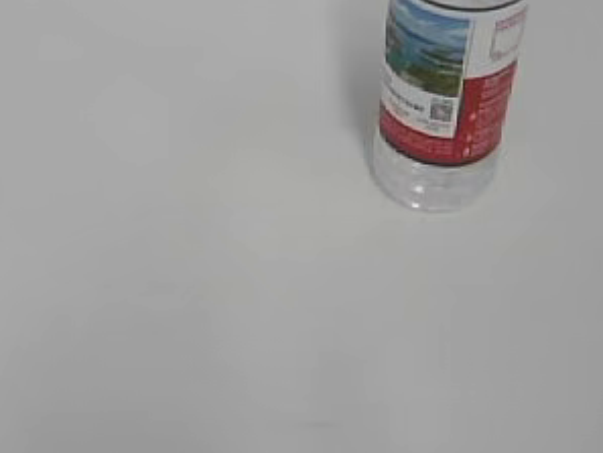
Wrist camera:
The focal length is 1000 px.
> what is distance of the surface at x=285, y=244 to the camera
roughly 19 inches
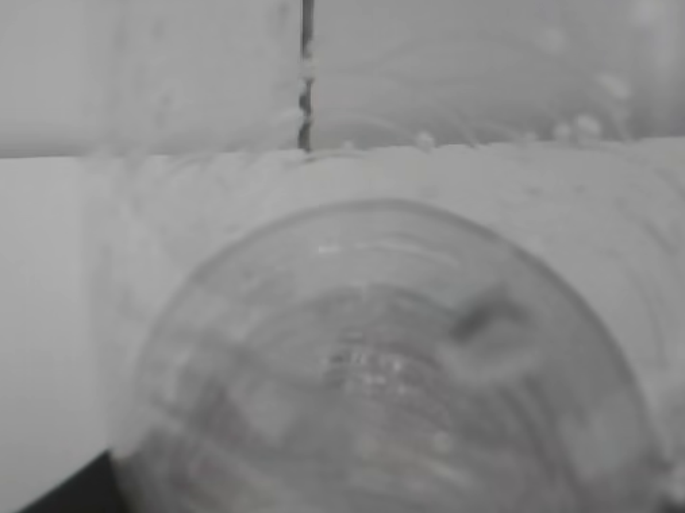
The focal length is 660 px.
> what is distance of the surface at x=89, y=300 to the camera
roughly 11 inches
